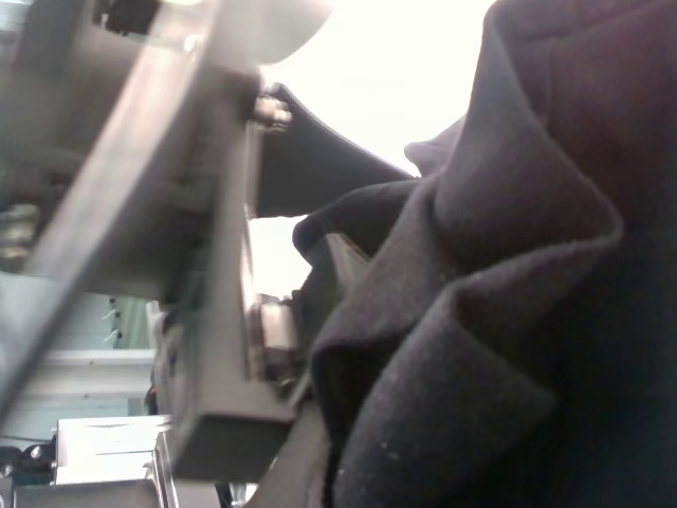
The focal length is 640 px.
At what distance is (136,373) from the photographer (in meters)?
1.229
